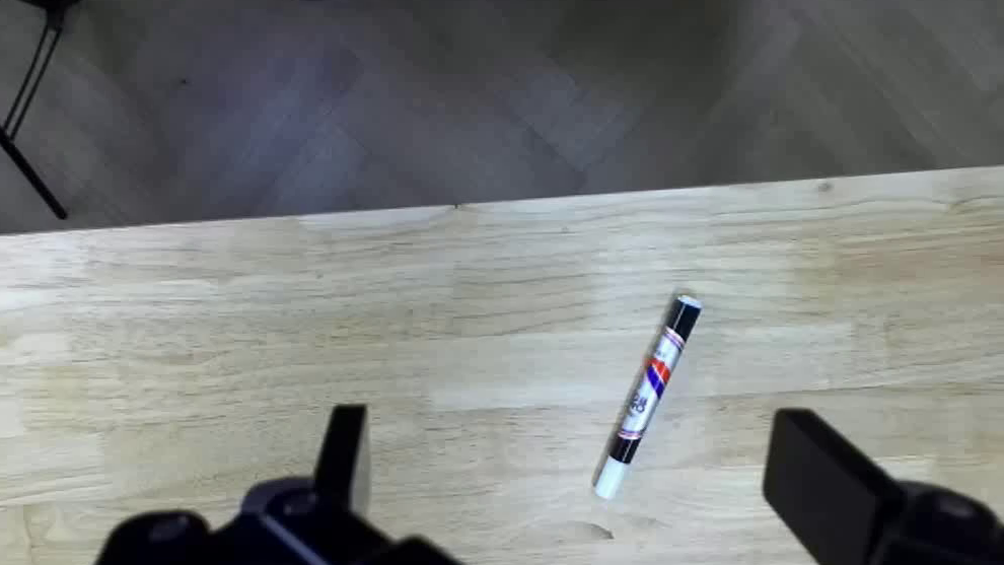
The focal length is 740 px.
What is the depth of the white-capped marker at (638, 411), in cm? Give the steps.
Actual span ≈ 14.8 cm
Edge pixels: (600, 496), (691, 296)
Apparent span = sqrt((691 - 600)^2 + (496 - 296)^2) = 220 px
Depth = focal length * actual span / apparent span = 740 * 14.8 / 220 = 49.8 cm
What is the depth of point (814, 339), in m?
0.491
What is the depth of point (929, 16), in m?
1.112
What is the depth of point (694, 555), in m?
0.530
